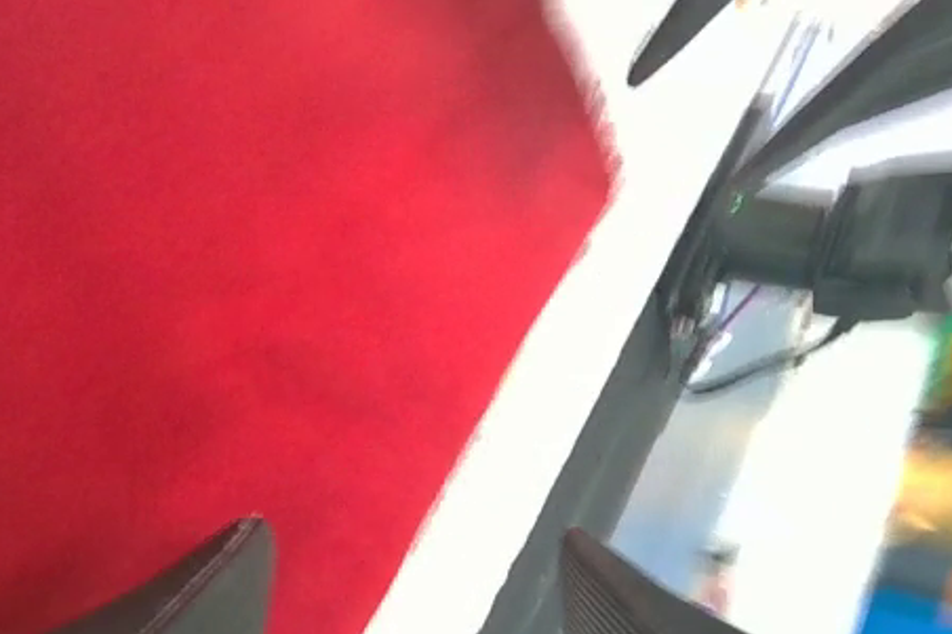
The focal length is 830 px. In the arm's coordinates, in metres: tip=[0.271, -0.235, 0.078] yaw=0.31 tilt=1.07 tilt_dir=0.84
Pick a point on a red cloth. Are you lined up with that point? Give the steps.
Red cloth: pixel (167, 232)
Where the gripper would land if it went straight down: (180, 465)
Error right in the image: about 0.002 m
Error up in the image: about 0.049 m
Image right, in the arm's axes = (cos(yaw), sin(yaw)) = (cos(0.31), sin(0.31)) = (0.952, 0.305)
Image up, in the arm's axes = (-sin(yaw), cos(yaw)) = (-0.305, 0.952)
Move = error right * image right + error up * image up = 0.002 * (0.952, 0.305) + 0.049 * (-0.305, 0.952) = (-0.013, 0.047) m
Goal = tip + move = (0.271, -0.235) + (-0.013, 0.047) = (0.258, -0.188) m
Length of the move = sqrt((-0.013)^2 + 0.047^2) = 0.049 m
Lined up (within 0.02 m)? 0.049 >= 0.02, so no
